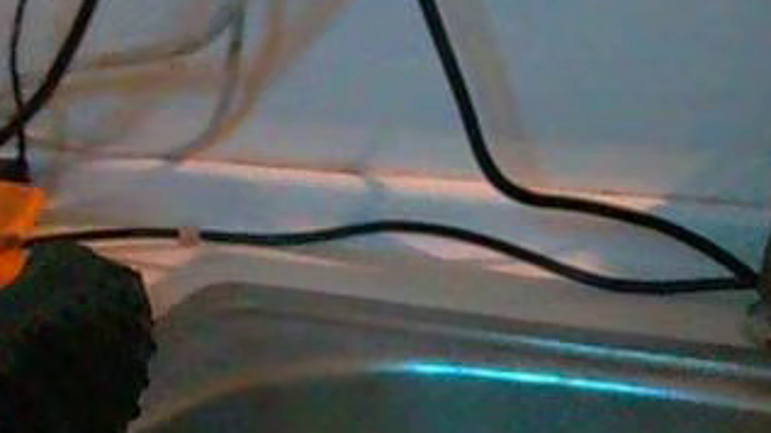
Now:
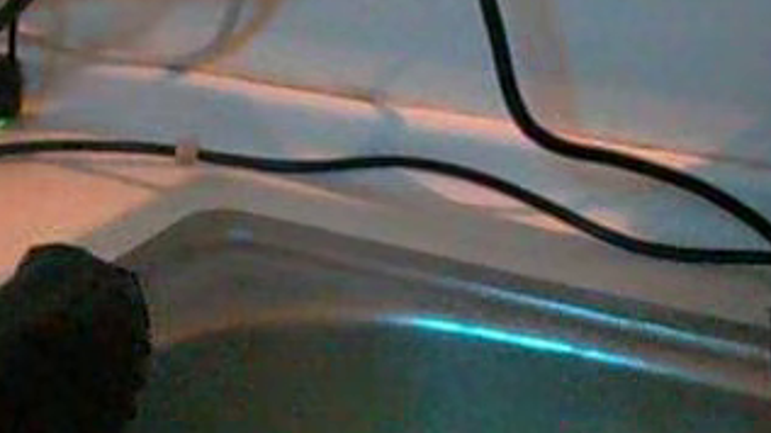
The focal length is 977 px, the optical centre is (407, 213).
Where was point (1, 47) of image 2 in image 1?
[12, 151]
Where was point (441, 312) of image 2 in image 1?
[436, 357]
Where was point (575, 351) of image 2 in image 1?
[563, 381]
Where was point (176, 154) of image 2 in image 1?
[179, 236]
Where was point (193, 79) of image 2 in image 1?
[189, 166]
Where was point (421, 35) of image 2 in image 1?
[397, 109]
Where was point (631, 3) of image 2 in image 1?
[581, 66]
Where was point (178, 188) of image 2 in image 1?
[185, 267]
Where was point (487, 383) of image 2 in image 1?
[483, 418]
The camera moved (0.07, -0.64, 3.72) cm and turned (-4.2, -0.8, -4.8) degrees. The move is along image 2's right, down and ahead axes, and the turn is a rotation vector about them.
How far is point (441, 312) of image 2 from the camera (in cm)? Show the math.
Match in image 1: (436, 357)
Lens distortion: small
Corrected for the turn = (436, 357) rotated by (4.2, 0.8, 4.8) degrees = (440, 287)
Parallax in y = 287 - 312 = -25 px
Pixels from centre = 287 - 213 = 74 px
Depth = (focal length * move down - pixels from centre * move ahead) / parallax = (977 * (-0.64) - 74 * 3.72) / (-25) = (-625.28 - 275.28) / (-25) = -900.56 / (-25) = 36.0 cm
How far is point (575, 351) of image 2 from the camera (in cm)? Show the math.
Match in image 1: (563, 381)
Lens distortion: small
Corrected for the turn = (563, 381) rotated by (4.2, 0.8, 4.8) degrees = (564, 321)
Parallax in y = 321 - 351 = -30 px
Pixels from centre = 321 - 213 = 108 px
Depth = (focal length * move down - pixels from centre * move ahead) / parallax = (977 * (-0.64) - 108 * 3.72) / (-30) = (-625.28 - 401.76) / (-30) = -1027.04 / (-30) = 34.2 cm
